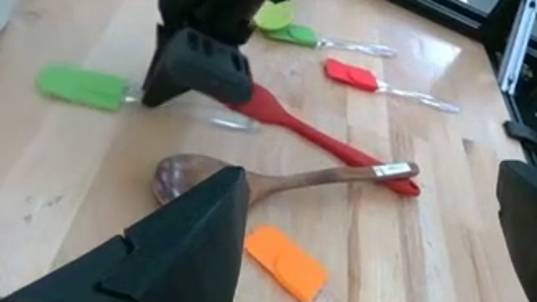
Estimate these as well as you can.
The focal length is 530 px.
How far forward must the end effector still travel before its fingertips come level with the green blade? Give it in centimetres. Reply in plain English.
27.4 cm from the fingertips.

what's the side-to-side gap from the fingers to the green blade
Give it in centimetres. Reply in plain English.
It's 18.5 cm left.

